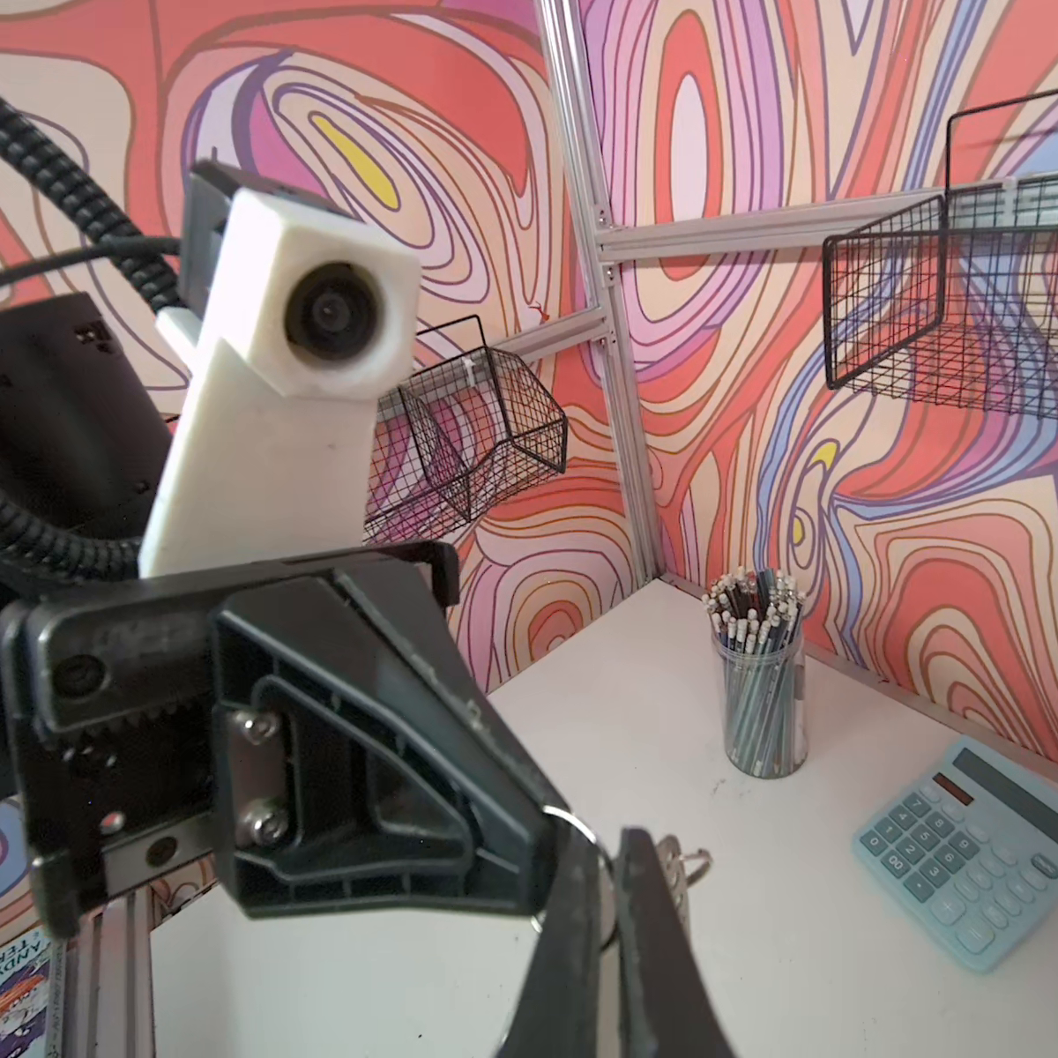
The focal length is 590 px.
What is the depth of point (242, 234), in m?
0.113
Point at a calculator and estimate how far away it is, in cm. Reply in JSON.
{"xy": [980, 846], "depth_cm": 47.7}
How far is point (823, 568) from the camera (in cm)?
70.9
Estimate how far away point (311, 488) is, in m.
0.150
